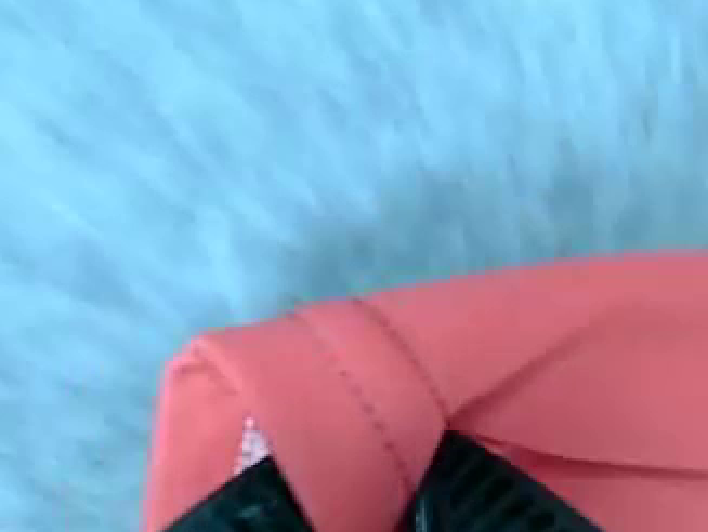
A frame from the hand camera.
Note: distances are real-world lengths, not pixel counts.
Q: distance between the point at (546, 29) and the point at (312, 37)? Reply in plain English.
Estimated: 38 millimetres.
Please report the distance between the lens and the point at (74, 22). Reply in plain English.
Approximately 147 millimetres.
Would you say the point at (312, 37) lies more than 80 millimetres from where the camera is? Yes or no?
yes
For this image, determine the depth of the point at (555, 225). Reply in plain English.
Close to 168 millimetres.
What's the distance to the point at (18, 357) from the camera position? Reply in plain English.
Close to 158 millimetres.
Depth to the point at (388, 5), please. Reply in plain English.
It's about 154 millimetres away.
